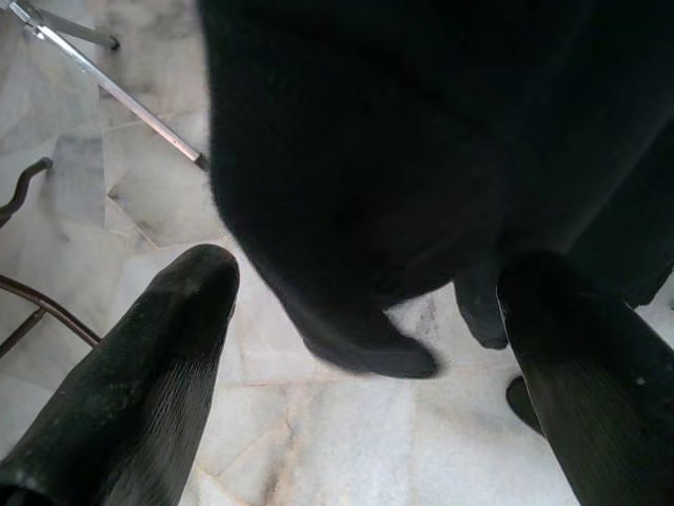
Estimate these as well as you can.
What's the z-distance of the surface at (84, 389) from the camera (cm)?
=> 5.5
Tell me which of the surface at (202, 409) and the surface at (468, 415) sits nearer to the lens.
=> surface at (202, 409)
What distance is there between the surface at (84, 389) and the surface at (117, 134) (cm)?
=> 103.3
Report the depth value at the surface at (219, 317). [cm]
=> 8.6
I want to know how far the surface at (457, 447) is from the camera. [cm]
=> 62.6
